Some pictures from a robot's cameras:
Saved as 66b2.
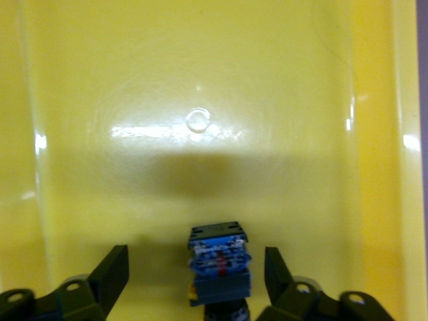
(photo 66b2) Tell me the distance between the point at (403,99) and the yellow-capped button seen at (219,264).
about 0.146m
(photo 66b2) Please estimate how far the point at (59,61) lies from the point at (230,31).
about 0.114m
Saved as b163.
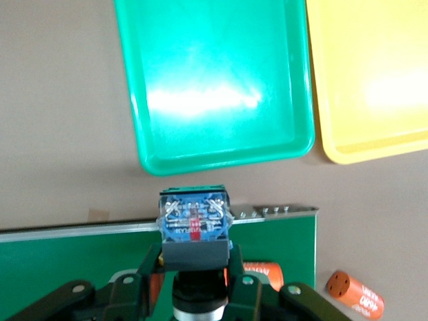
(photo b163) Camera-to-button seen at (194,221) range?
about 0.134m
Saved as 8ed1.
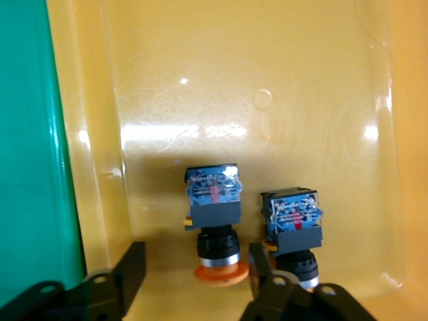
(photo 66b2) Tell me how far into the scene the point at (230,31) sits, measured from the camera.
about 0.172m
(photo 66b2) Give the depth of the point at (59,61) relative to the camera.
about 0.166m
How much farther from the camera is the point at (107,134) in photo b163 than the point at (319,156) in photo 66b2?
0.197m
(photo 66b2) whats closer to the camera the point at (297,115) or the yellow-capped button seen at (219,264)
the yellow-capped button seen at (219,264)
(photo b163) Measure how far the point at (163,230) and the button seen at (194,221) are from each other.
about 0.017m
